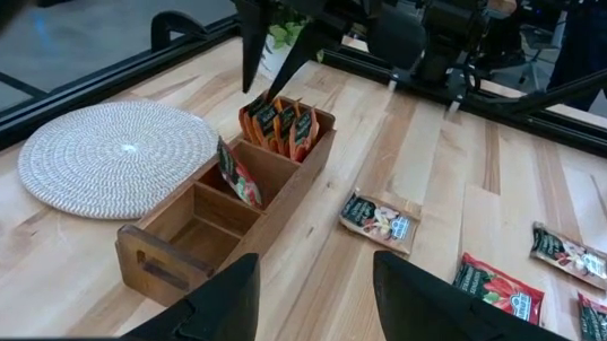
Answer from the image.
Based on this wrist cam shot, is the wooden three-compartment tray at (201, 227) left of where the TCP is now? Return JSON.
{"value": true}

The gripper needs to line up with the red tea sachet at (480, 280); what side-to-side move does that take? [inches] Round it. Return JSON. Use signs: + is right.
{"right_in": 7}

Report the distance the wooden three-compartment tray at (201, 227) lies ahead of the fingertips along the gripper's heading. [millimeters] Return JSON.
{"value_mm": 199}

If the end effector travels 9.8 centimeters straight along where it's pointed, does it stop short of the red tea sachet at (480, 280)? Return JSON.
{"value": true}

